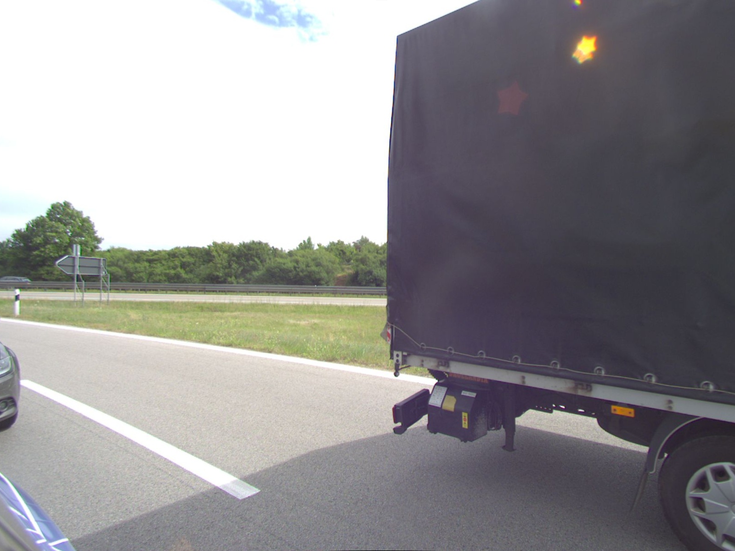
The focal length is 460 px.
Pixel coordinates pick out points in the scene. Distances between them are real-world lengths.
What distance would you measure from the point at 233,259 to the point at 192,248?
1000cm

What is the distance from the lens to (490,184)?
2839 millimetres

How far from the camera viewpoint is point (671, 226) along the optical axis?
215 centimetres

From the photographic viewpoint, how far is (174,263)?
2520 inches

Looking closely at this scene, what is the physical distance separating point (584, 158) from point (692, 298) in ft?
2.91

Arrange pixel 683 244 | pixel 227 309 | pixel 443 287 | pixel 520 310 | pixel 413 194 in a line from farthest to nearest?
pixel 227 309 > pixel 413 194 > pixel 443 287 > pixel 520 310 > pixel 683 244

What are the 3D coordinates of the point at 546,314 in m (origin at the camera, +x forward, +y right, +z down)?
(2.57, 1.02, 0.22)

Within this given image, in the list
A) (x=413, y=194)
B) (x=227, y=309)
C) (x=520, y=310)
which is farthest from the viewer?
(x=227, y=309)

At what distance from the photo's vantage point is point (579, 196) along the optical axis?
2.44m

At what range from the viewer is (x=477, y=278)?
2.88m

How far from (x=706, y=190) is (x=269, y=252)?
2652 inches

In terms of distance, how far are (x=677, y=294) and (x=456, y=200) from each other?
4.43 feet

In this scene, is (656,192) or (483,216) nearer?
(656,192)

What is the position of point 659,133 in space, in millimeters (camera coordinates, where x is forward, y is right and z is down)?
(2199, 1439, -680)

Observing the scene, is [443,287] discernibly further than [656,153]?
Yes

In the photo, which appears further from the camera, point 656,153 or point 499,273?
point 499,273

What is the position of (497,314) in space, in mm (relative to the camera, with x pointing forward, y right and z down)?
(2830, 816, 234)

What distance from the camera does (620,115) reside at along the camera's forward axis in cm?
230

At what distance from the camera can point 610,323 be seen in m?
2.32

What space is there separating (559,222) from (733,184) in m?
0.79

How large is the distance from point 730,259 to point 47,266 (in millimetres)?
79315

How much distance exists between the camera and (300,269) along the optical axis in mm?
59750

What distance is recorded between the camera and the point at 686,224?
2143 mm
